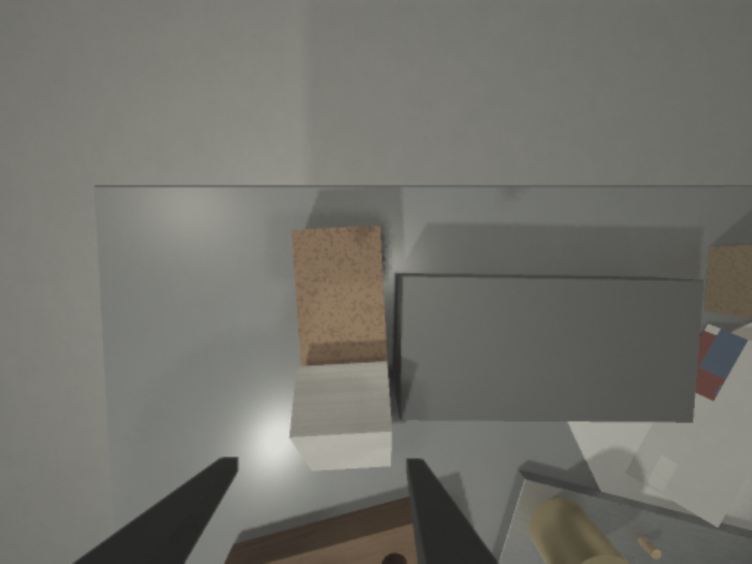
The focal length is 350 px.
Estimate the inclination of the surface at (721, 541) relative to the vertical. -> 90°
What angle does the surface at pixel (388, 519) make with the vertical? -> 0°
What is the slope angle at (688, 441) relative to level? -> 26°
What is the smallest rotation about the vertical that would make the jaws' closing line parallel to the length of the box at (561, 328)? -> 0°
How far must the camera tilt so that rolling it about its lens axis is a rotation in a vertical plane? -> 86°
